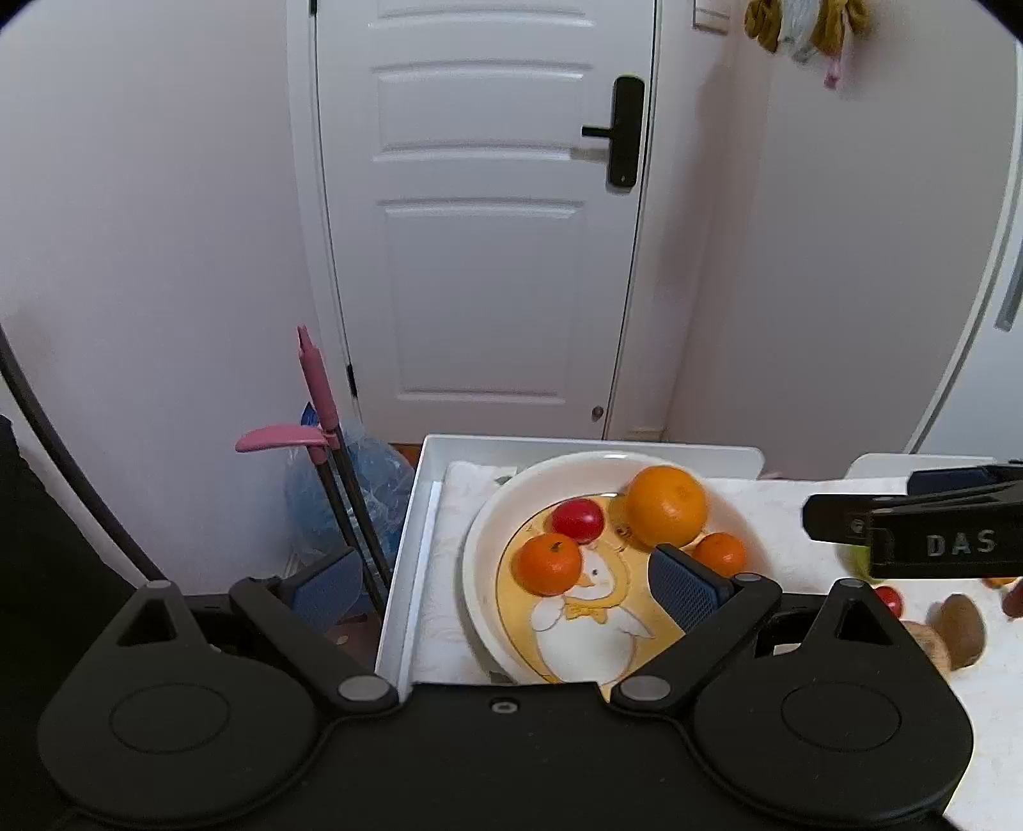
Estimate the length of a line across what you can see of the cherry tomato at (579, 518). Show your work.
True size ≈ 3.4 cm
Opposite edges: (556, 507), (602, 529)
Size in the image = sqrt((602 - 556)^2 + (529 - 507)^2) = 51 px
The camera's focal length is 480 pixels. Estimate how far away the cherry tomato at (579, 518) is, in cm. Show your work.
Depth = focal length * true size / size in the image = 480 * 3.4 / 51 = 32.0 cm
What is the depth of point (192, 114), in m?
0.51
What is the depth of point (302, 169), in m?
0.93
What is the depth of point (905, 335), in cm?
43.0
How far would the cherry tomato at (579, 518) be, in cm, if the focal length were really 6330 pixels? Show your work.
Depth = focal length * true size / size in the image = 6330 * 3.4 / 51 = 422.0 cm
